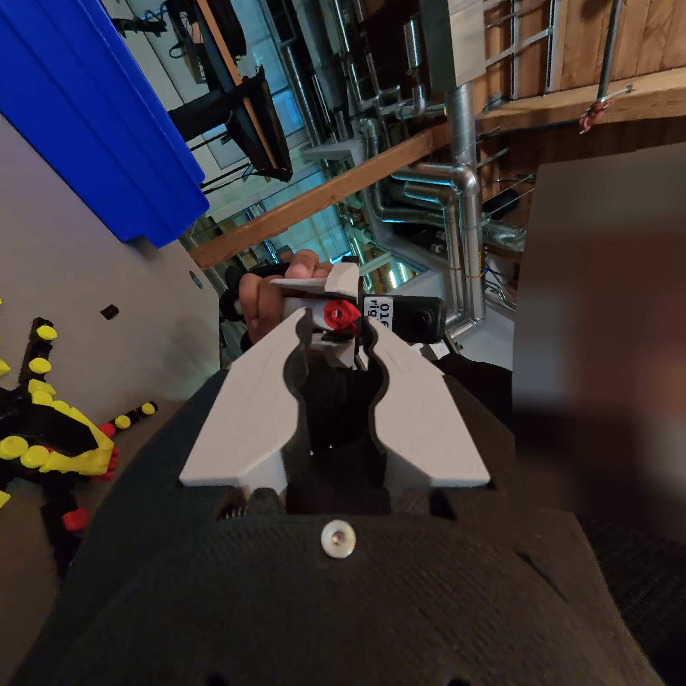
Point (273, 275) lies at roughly 257 millimeters from the camera.
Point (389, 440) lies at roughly 72 millimeters from the camera.
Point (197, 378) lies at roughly 308 millimeters from the camera.
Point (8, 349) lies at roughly 140 millimeters from the camera.
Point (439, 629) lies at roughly 41 millimeters from the camera.
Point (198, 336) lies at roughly 372 millimeters from the camera.
